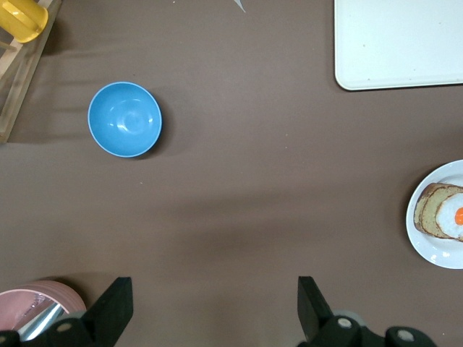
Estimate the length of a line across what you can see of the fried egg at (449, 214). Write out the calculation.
Real size: about 7.7 cm
Opposite edges: (449, 197), (449, 236)
Size in the image = 236 - 197 = 39 px
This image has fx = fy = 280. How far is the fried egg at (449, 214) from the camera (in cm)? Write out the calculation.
Distance = focal length * real size / size in the image = 280 * 7.7 / 39 = 55.3 cm
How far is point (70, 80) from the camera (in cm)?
54.7
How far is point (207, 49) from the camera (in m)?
0.534
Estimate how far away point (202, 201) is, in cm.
58.0
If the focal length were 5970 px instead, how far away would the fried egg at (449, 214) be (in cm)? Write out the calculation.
Distance = focal length * real size / size in the image = 5970 * 7.7 / 39 = 1178.7 cm
